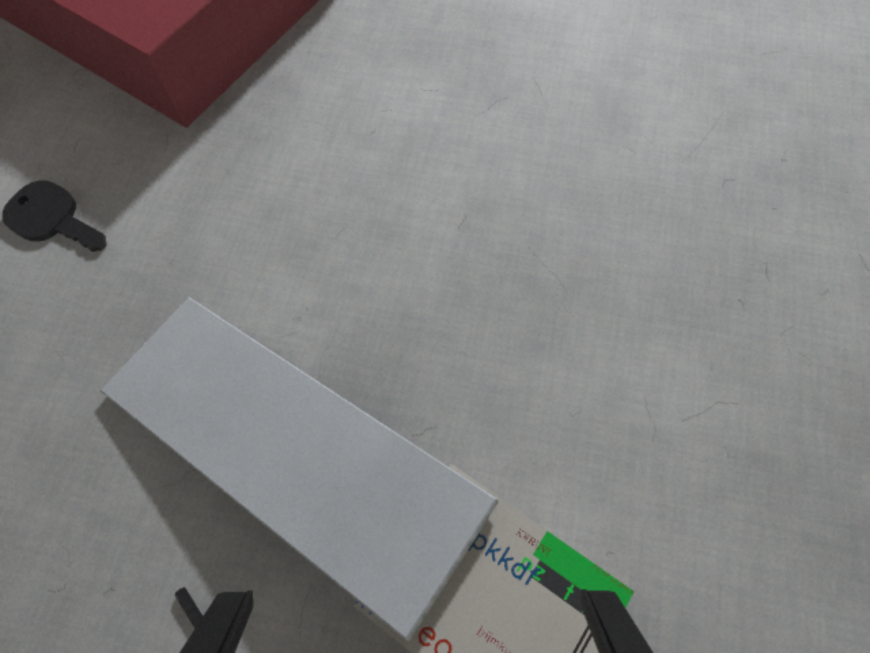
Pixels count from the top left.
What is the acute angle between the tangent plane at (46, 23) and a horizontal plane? 90°
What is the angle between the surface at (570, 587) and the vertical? 90°
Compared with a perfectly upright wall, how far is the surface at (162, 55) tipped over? 1°
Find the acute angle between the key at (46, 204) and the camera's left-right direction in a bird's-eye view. 30°
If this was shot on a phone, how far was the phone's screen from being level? 23°
